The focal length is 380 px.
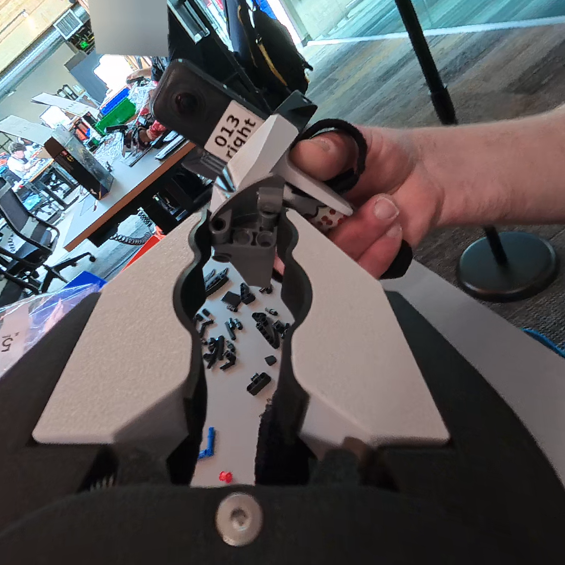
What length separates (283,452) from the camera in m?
0.175

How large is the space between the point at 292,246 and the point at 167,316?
0.044 metres

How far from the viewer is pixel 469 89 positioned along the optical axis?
182.8 cm

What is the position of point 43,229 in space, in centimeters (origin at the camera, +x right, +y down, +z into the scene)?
(-209.7, -47.1, 309.2)

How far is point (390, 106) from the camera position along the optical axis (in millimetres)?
2127

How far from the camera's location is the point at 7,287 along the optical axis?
2.223m

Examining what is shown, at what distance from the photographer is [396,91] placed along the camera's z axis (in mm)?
2204

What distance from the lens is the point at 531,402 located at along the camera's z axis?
0.243 metres

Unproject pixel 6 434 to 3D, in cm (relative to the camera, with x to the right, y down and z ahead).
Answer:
(-4.6, 2.5, 6.0)

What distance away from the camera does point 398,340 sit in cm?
8.4

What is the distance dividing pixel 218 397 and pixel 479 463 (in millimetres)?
335

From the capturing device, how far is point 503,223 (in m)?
0.291

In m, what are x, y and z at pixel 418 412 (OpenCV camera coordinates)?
(0.023, 0.022, 0.071)

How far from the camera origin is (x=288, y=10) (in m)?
3.601
